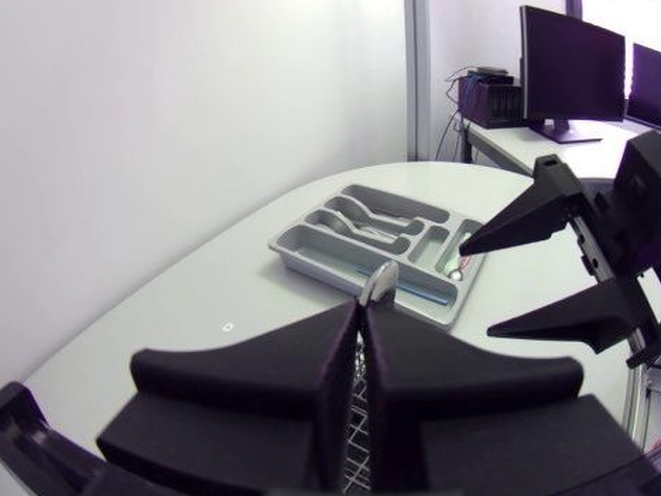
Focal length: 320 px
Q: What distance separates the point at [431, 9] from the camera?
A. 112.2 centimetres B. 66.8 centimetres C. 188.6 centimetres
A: A
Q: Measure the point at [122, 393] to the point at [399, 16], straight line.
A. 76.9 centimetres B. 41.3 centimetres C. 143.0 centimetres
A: C
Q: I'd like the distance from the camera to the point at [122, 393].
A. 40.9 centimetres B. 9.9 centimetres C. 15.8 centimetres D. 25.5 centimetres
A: A
